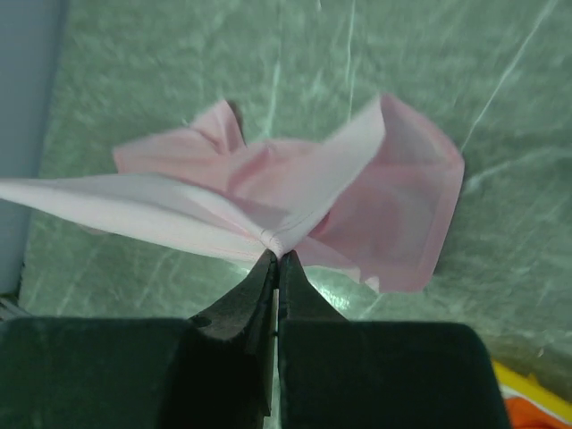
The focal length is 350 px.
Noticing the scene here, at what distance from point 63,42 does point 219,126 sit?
405 mm

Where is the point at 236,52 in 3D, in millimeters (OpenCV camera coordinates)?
(-82, -230, 502)

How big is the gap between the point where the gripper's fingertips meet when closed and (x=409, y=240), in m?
0.29

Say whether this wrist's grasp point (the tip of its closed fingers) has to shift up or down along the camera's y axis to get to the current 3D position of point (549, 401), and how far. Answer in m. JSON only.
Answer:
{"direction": "down", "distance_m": 0.149}

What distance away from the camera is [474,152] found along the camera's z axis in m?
0.38

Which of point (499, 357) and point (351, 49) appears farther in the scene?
point (351, 49)

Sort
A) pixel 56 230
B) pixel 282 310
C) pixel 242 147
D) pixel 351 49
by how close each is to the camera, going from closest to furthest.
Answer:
pixel 282 310
pixel 351 49
pixel 242 147
pixel 56 230

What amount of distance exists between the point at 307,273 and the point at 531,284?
0.814 ft

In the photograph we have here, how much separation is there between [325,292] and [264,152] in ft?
0.67

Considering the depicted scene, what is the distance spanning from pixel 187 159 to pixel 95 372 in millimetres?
531

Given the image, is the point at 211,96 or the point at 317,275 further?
the point at 211,96

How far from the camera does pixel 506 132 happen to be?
37.0 centimetres

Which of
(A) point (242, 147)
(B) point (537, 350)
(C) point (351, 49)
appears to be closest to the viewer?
(B) point (537, 350)

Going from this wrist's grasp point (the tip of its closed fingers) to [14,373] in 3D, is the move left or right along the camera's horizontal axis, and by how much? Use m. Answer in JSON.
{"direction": "left", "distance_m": 0.020}

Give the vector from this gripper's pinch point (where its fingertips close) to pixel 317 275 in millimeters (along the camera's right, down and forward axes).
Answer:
(37, 62, 302)

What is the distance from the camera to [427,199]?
40.0 cm

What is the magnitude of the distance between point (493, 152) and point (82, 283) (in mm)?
673

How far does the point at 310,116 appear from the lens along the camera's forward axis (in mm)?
458

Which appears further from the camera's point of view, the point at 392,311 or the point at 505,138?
the point at 392,311

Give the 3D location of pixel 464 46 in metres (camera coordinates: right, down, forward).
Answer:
(0.190, -0.184, 0.387)

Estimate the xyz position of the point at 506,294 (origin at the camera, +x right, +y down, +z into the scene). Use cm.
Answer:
(22.6, 8.7, 37.0)

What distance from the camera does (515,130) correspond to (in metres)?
0.37

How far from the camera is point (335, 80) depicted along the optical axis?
0.44m

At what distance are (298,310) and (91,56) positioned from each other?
71.6 centimetres

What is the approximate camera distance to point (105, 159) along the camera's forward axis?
605 mm

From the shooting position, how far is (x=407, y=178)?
1.339 ft

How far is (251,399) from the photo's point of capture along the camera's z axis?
2.61 inches
